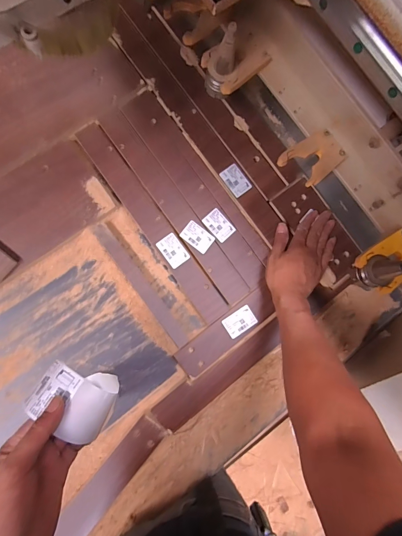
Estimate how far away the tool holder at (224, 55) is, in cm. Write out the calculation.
Edge pixels: (261, 49), (215, 97)
Physical size: about 10.3 cm
Size in pixels = sqrt((261 - 215)^2 + (97 - 49)^2) = 66 px
Focal length: about 310 px
Distance from the camera = focal length * physical size / size in pixels = 310 * 10.3 / 66 = 48.4 cm
